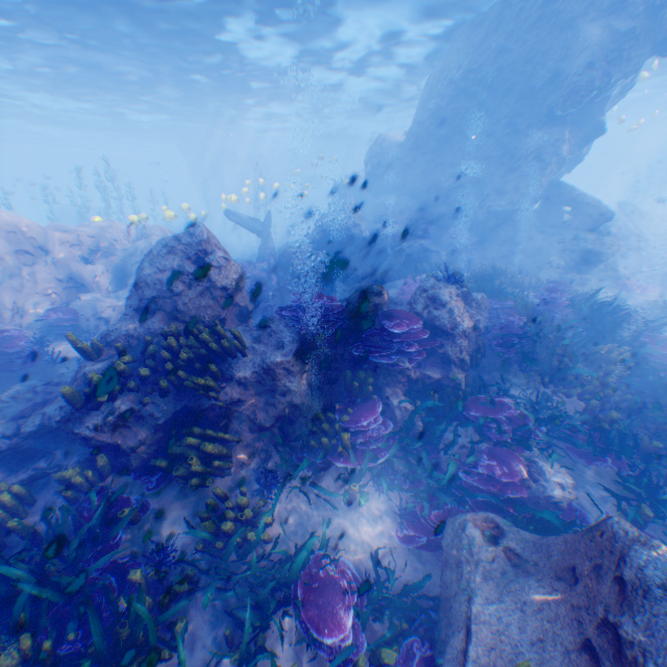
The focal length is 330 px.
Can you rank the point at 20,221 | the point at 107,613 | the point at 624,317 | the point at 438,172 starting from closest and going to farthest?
the point at 107,613
the point at 624,317
the point at 20,221
the point at 438,172

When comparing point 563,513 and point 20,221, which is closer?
point 563,513

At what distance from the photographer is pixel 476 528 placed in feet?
15.8

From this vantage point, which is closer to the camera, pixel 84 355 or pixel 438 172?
pixel 84 355

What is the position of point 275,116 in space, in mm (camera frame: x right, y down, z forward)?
(-6260, -23517, 36094)

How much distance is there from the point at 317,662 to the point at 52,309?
38.9 ft

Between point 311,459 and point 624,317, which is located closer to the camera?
point 311,459

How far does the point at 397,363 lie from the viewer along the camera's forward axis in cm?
704

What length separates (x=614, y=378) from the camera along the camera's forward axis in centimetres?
816

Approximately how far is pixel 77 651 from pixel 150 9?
836 inches

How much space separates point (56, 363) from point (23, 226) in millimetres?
5769

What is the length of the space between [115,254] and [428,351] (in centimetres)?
1309

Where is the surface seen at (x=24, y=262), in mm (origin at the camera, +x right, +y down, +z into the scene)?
(-10236, -2365, 11047)

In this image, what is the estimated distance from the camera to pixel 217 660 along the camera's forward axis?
4379 millimetres

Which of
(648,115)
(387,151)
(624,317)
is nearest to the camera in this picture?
(624,317)

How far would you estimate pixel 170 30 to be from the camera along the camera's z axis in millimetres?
16359

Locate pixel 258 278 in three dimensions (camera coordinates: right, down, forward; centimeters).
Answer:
(-347, -255, 1555)

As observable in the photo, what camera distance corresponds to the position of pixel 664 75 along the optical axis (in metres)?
25.7

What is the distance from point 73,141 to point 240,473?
64.1 meters

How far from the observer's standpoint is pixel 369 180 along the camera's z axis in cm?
2320

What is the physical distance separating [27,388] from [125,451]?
12.1ft

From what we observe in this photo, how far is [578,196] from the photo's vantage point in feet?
51.9

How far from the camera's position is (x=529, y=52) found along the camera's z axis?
1446 centimetres
